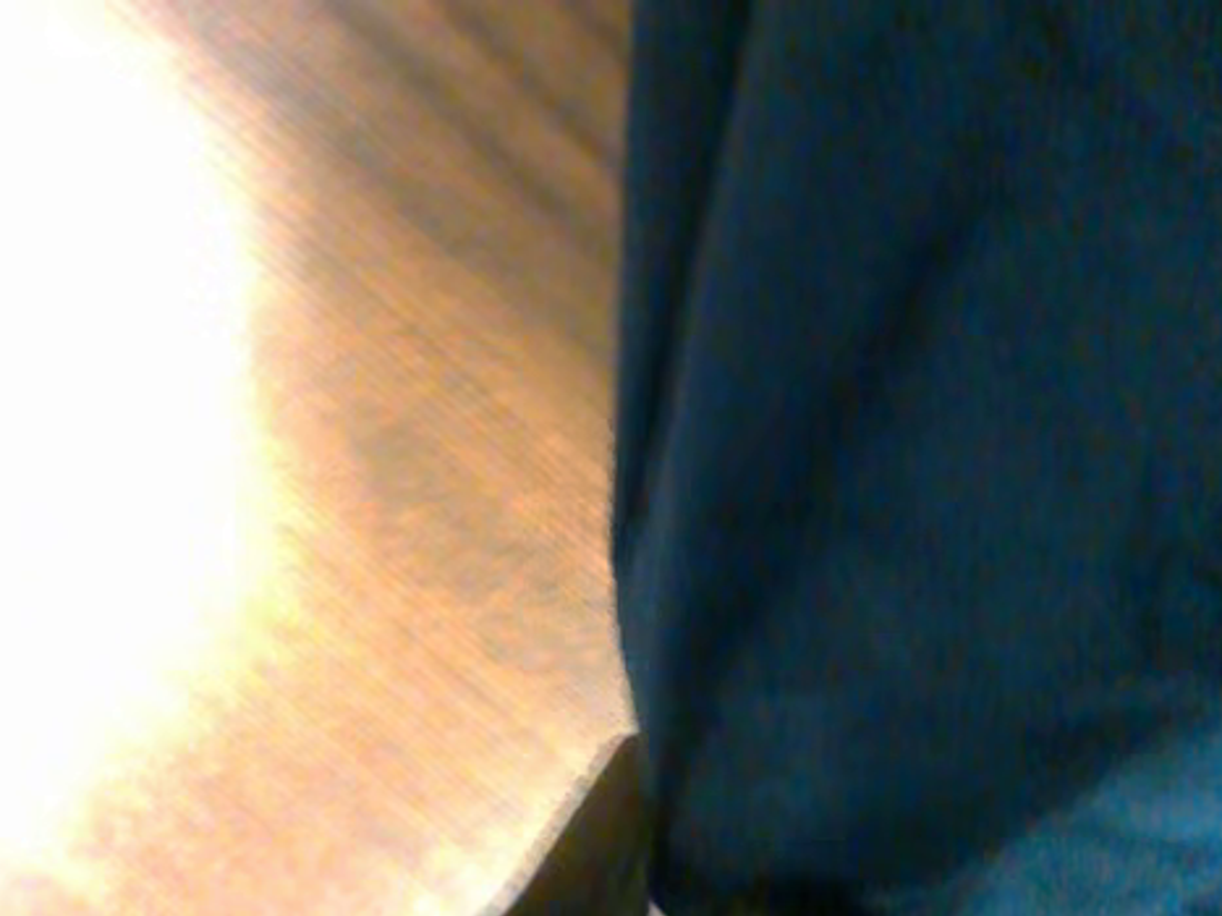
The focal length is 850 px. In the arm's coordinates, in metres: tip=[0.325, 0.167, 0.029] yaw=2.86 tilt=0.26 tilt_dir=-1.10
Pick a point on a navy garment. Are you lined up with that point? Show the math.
Navy garment: pixel (1071, 422)
Spot straight below the gripper: (721, 658)
Gap right in the image ≈ 0.047 m
Gap up in the image ≈ 0.035 m
Image right, in the arm's axes = (cos(yaw), sin(yaw)) = (cos(2.86), sin(2.86)) = (-0.961, 0.278)
Image up, in the arm's axes = (-sin(yaw), cos(yaw)) = (-0.278, -0.961)
Move = gap right * image right + gap up * image up = 0.047 * (-0.961, 0.278) + 0.035 * (-0.278, -0.961) = (-0.055, -0.021) m
New position = tip + move = (0.325, 0.167) + (-0.055, -0.021) = (0.270, 0.146) m
Distance to move = sqrt((-0.055)^2 + (-0.021)^2) = 0.059 m
Lined up (within 0.02 m)? 0.059 >= 0.02, so no
